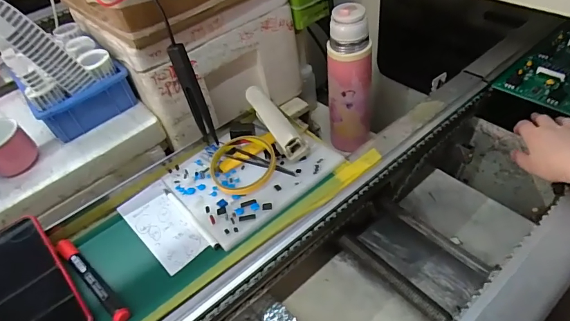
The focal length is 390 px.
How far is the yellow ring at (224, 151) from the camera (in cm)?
49.2
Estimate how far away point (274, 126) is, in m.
0.489
